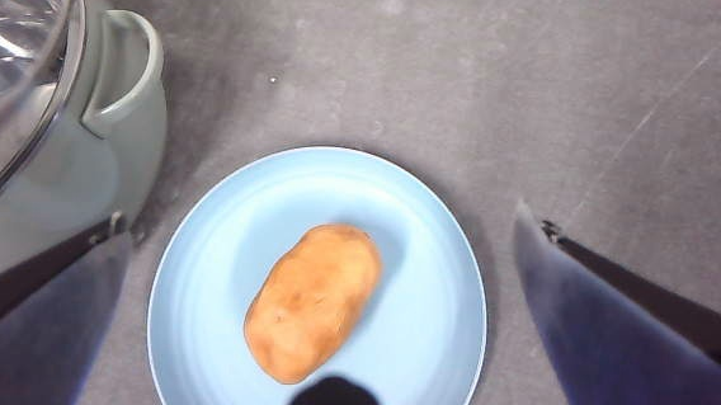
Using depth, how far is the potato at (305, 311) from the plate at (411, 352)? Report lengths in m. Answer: 0.079
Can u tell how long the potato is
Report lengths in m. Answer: 0.090
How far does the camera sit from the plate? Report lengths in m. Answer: 0.340
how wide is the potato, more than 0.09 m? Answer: No
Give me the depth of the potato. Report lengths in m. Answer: 0.306
